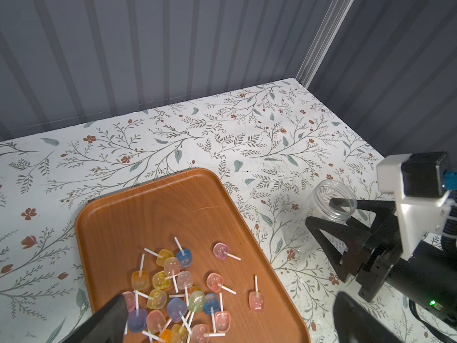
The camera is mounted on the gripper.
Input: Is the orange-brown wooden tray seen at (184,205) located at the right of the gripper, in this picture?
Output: no
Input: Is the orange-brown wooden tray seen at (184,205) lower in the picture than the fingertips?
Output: no
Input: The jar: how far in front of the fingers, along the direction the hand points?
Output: roughly 217 mm
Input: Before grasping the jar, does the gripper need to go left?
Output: no
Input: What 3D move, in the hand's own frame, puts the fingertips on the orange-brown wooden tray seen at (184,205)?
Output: left: 72 mm; down: 93 mm; forward: 226 mm
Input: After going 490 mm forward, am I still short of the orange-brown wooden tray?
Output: no
